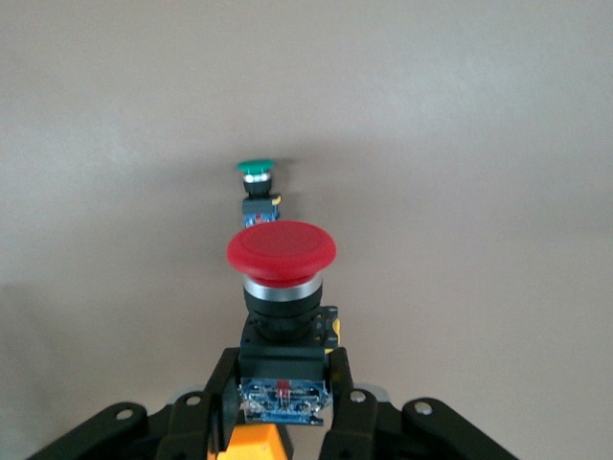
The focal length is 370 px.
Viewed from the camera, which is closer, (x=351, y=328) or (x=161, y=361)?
(x=351, y=328)

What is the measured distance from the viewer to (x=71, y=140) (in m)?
0.418

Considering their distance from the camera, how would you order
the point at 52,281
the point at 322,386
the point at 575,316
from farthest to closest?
the point at 52,281 → the point at 575,316 → the point at 322,386

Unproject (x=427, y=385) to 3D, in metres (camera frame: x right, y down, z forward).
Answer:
(0.144, 0.187, 0.446)

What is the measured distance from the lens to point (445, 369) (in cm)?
43.7

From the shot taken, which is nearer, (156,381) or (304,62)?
(304,62)

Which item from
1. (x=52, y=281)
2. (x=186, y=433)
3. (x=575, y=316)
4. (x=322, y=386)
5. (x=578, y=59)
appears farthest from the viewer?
(x=52, y=281)

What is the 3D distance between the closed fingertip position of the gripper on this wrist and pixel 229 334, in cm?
31.9

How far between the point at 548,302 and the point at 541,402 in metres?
0.131

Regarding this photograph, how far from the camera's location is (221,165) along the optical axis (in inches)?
15.89

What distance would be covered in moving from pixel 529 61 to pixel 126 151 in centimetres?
41.9

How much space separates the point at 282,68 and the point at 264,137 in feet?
0.229

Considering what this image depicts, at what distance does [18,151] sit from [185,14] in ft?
0.845

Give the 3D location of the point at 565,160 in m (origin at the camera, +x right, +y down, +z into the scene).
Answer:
(0.250, -0.069, 0.357)

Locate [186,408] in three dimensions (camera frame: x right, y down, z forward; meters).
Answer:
(-0.037, 0.054, 0.112)

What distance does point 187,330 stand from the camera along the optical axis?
46.8cm

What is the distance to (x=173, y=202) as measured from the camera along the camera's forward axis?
423mm

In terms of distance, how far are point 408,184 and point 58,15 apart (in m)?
0.402

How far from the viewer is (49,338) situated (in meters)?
0.502

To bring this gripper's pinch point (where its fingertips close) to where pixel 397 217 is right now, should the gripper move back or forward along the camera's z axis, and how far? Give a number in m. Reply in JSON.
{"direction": "forward", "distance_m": 0.230}

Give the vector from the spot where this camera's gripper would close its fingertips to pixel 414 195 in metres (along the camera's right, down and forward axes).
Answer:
(0.121, -0.097, 0.222)

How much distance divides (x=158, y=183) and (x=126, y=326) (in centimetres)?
19.9

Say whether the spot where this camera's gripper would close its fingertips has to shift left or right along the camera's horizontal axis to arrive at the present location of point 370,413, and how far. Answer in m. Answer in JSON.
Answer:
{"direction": "right", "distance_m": 0.029}

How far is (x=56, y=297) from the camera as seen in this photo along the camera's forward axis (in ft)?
1.577

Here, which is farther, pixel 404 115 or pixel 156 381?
pixel 156 381

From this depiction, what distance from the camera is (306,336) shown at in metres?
0.146

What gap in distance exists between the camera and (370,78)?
1.178 feet
